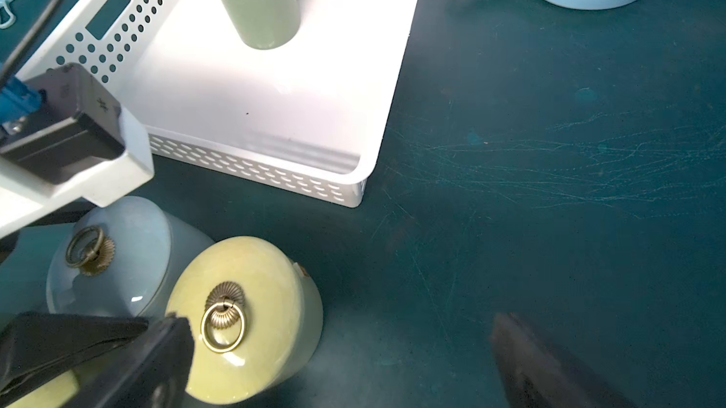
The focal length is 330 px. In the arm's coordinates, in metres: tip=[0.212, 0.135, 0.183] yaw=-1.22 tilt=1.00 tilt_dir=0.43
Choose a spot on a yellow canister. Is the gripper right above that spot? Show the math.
Yellow canister: pixel (246, 296)
Going straight down, the gripper lands at: (364, 353)
Gap right in the picture ≈ -0.063 m
Gap up in the picture ≈ 0.024 m
Picture right, in the arm's axes = (cos(yaw), sin(yaw)) = (cos(-1.22), sin(-1.22)) = (0.344, -0.939)
Picture up, in the arm's axes = (-sin(yaw), cos(yaw)) = (0.939, 0.344)
Move = gap right * picture right + gap up * picture up = -0.063 * (0.344, -0.939) + 0.024 * (0.939, 0.344) = (0.001, 0.067) m
New position = tip + move = (0.212, 0.135) + (0.001, 0.067) = (0.213, 0.202) m
Length of the move = sqrt(0.001^2 + 0.067^2) = 0.067 m
Lined up (within 0.02 m)? 0.067 >= 0.02, so no
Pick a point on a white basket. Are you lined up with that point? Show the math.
White basket: pixel (279, 116)
Going straight down, the gripper lands at: (364, 353)
Gap right in the picture ≈ -0.084 m
Gap up in the picture ≈ 0.206 m
Picture right, in the arm's axes = (cos(yaw), sin(yaw)) = (cos(-1.22), sin(-1.22)) = (0.344, -0.939)
Picture up, in the arm's axes = (-sin(yaw), cos(yaw)) = (0.939, 0.344)
Move = gap right * picture right + gap up * picture up = -0.084 * (0.344, -0.939) + 0.206 * (0.939, 0.344) = (0.165, 0.150) m
New position = tip + move = (0.212, 0.135) + (0.165, 0.150) = (0.377, 0.285) m
Length of the move = sqrt(0.165^2 + 0.150^2) = 0.223 m
Lined up (within 0.02 m)? 0.223 >= 0.02, so no
